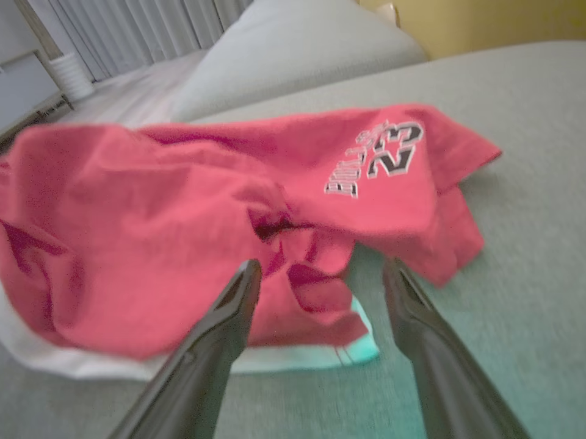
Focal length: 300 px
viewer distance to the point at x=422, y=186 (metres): 0.145
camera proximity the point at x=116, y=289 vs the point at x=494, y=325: point at x=494, y=325
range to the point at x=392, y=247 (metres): 0.137
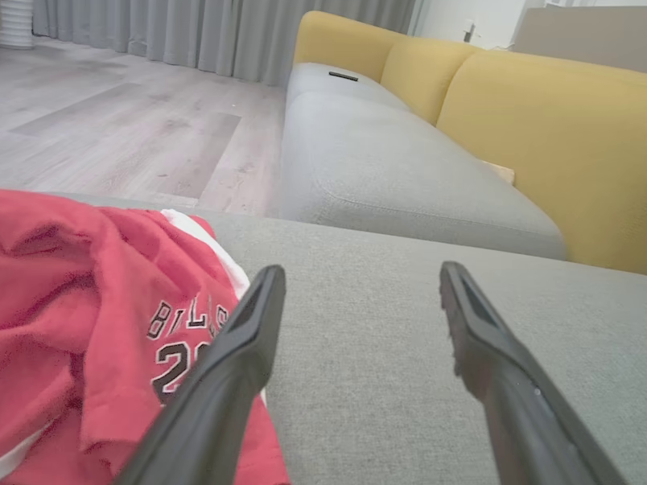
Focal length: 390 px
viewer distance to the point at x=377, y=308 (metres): 0.334
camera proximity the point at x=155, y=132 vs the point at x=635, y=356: point at x=635, y=356
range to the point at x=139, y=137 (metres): 1.693
